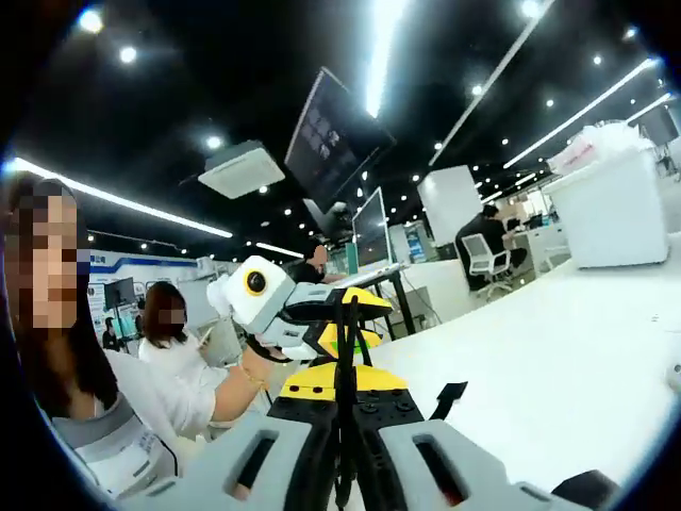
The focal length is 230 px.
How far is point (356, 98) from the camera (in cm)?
55.4
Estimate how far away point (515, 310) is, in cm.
43.2
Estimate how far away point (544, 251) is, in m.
1.944
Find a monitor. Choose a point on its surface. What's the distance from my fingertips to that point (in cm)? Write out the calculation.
Where the fingertips would meet: at (371, 347), depth ~ 12.8 cm
Monitor: at (369, 226), depth ~ 80.0 cm
Ahead = object depth - fingertip depth = 80.0 - 12.8 = 67.2 cm
Right of the fingertips ~ 5.0 cm
Down from the fingertips ~ -16.1 cm
Distance = sqrt(ahead**2 + right**2 + down**2) = sqrt(67.2**2 + 5.0**2 + (-16.1)**2) = 69.3 cm
